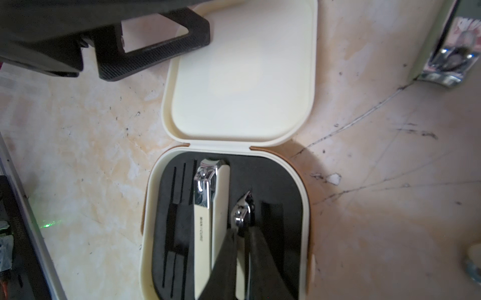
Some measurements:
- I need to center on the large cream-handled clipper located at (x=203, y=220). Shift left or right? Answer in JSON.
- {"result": "left"}
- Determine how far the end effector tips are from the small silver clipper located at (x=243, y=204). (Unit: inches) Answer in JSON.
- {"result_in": 0.8}
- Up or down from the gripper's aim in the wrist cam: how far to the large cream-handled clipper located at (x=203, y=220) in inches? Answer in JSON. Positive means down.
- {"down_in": -0.3}
